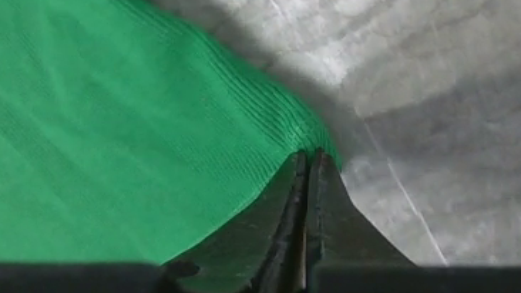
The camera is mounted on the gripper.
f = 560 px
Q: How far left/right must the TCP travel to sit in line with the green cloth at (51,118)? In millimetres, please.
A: 90 mm left.
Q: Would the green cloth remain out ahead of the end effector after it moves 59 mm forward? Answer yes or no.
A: No.
